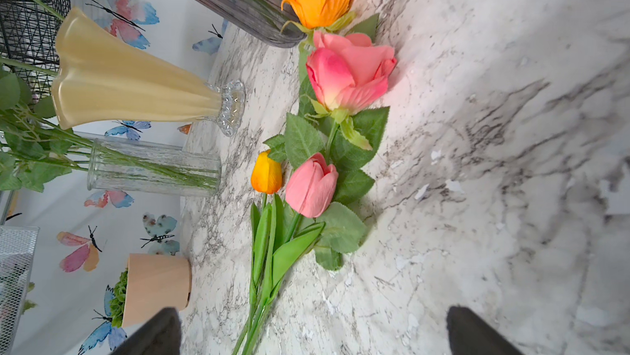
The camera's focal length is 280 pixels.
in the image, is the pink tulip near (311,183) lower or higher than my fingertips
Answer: The pink tulip near (311,183) is higher in the image.
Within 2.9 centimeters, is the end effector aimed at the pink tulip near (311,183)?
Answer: yep
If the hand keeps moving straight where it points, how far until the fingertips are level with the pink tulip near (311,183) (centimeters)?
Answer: Looks like 11.9 centimeters.
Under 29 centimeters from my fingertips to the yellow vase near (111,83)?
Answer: nope
